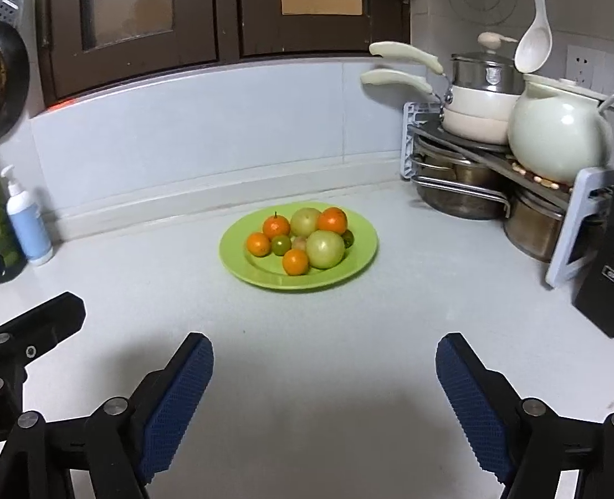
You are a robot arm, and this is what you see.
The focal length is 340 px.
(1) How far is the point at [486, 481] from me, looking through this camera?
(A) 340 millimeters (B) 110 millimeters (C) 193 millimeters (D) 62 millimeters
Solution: (C)
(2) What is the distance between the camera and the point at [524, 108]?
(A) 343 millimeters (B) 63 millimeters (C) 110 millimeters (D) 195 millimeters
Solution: (A)
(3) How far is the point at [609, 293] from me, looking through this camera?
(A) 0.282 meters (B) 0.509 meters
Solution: (A)
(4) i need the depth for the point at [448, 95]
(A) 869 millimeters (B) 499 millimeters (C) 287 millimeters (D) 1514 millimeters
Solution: (B)
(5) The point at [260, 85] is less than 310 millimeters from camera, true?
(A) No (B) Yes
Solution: (A)
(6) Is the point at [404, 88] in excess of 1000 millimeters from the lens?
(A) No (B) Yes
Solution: (A)
